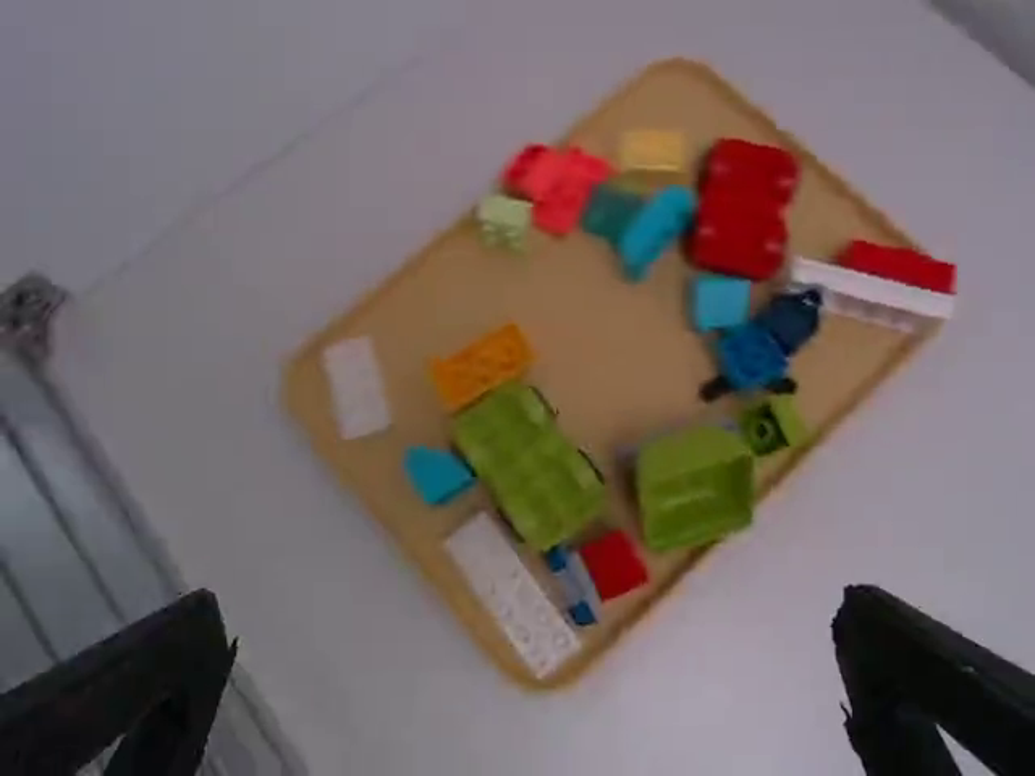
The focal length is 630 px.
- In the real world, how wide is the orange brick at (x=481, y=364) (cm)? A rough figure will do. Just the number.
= 3
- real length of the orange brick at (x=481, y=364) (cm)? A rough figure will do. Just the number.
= 6
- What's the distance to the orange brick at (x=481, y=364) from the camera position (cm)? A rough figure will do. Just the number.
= 39
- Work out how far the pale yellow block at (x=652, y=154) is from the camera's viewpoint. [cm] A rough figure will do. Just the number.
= 43
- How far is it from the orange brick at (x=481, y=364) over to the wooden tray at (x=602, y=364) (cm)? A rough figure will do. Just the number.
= 8
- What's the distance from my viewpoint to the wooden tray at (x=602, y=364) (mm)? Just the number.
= 411
